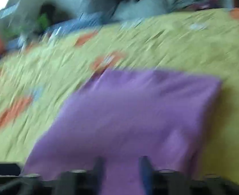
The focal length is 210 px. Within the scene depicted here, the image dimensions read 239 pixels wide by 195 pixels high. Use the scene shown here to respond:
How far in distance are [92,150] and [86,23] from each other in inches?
40.17

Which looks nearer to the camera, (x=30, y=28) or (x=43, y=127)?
(x=43, y=127)

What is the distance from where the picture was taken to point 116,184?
181mm

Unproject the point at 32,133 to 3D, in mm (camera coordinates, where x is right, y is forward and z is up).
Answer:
(-164, 376, -66)

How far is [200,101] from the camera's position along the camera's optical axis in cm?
27.0

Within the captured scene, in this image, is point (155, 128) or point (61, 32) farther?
point (61, 32)

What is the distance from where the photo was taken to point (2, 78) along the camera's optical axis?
76.3cm

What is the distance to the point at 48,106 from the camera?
17.45 inches

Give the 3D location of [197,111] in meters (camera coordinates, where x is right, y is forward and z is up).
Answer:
(0.097, 0.255, -0.016)

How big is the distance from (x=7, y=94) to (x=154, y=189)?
62.6 cm

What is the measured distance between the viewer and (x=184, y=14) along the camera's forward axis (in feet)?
2.218

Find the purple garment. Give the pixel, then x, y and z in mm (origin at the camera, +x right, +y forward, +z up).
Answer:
[139, 114], at (25, 272, -21)

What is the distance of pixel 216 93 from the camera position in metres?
0.282

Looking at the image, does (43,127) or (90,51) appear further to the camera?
(90,51)

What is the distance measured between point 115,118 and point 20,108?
0.319 meters

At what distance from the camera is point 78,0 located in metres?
2.100

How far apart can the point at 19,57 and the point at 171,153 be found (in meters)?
0.947

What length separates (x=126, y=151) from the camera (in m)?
0.232
